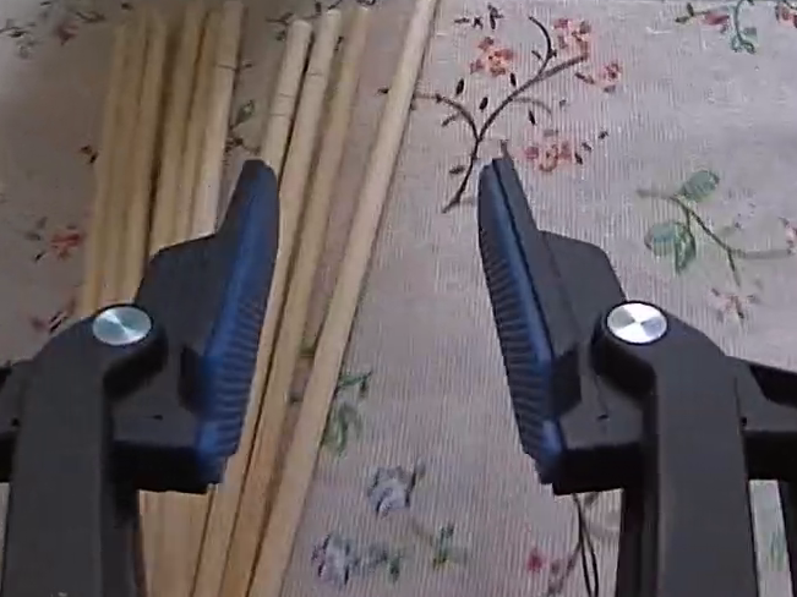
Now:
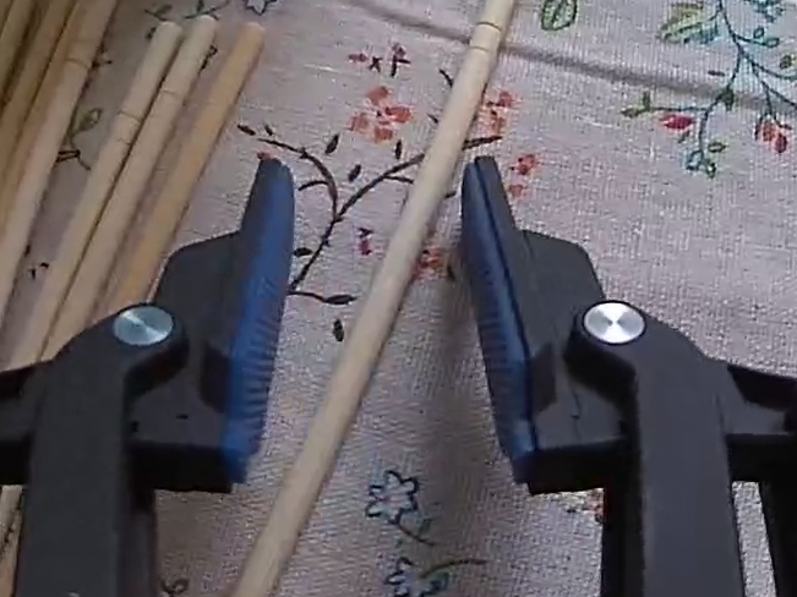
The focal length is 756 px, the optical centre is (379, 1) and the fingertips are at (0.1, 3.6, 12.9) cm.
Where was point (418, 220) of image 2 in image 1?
[542, 127]
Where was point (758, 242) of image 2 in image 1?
out of view
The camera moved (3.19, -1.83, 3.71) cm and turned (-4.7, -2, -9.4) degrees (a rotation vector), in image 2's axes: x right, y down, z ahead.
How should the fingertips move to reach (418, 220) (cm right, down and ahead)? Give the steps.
Same point in image 1: (542, 127)
Lens distortion: small
Without the rotation = (542, 127) rotated by (4.7, 2, 9.4) degrees = (550, 92)
Parallax in x = 550 - 418 = 132 px
Pixels from centre = 550 - 379 = 171 px
Depth = (focal length · move right - pixels from centre · move ahead) / parallax = (756 · 3.19 - 171 · 3.71) / 132 = (2411.64 - 634.41) / 132 = 1777.23 / 132 = 13.5 cm
Right of the camera = (x - centre x) · depth / focal length = (418 - 379) · 13.5 / 756 = 0.7 cm
Down from the camera = (y - centre y) · depth / focal length = (220 - 1) · 13.5 / 756 = 3.9 cm
From the fingertips = (right, down, depth) - fingertips = (0.7, 3.9, 13.5) - (0.1, 3.6, 12.9) = (0.6, 0.3, 0.6) cm
Is that point where the fingertips would close? yes
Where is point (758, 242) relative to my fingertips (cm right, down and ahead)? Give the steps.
Same point in image 1: out of view, so can't triangulate
Depth ≈ 11.5 cm
Right of the camera ≈ 6.6 cm
Down from the camera ≈ 4.2 cm
From the fingertips = (right, down, depth) - fingertips = (6.6, 4.2, 11.5) - (0.1, 3.6, 12.9) = (6.5, 0.6, -1.4) cm
Is that point where the fingertips would close? no
